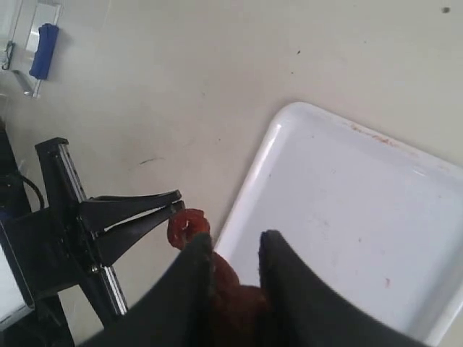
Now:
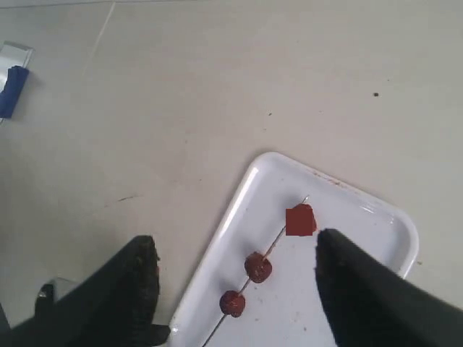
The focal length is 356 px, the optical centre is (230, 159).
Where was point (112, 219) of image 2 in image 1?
[135, 182]
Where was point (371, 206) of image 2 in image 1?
[433, 171]
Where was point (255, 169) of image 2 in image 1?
[279, 125]
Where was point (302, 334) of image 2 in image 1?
hidden
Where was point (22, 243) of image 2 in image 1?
hidden
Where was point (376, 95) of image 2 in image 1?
[446, 10]
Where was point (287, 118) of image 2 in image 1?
[320, 55]
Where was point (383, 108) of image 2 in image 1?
[454, 28]
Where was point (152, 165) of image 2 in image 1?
[170, 122]
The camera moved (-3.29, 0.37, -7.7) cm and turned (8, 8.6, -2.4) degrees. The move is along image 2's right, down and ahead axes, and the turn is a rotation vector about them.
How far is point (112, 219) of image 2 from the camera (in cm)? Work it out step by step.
In image 1: (135, 182)
Lens distortion: small
With the camera's turn undone = (135, 182) rotated by (-8, -8.6, 2.4) degrees = (70, 230)
Parallax in x = 70 - 112 = -42 px
Pixels from centre = 70 - 230 = -160 px
Depth = (focal length * move right - pixels from centre * move ahead) / parallax = (356 * (-3.29) - (-160) * (-7.7)) / (-42) = (-1171.24 - 1232) / (-42) = -2403.24 / (-42) = 57.2 cm
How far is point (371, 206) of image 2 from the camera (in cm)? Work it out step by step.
In image 1: (433, 171)
Lens distortion: small
With the camera's turn undone = (433, 171) rotated by (-8, -8.6, 2.4) degrees = (368, 226)
Parallax in y = 226 - 206 = 20 px
Pixels from centre = 226 - 159 = 67 px
Depth = (focal length * move down - pixels from centre * move ahead) / parallax = (356 * 0.37 - 67 * (-7.7)) / 20 = (131.72 - (-515.9)) / 20 = 647.62 / 20 = 32.4 cm
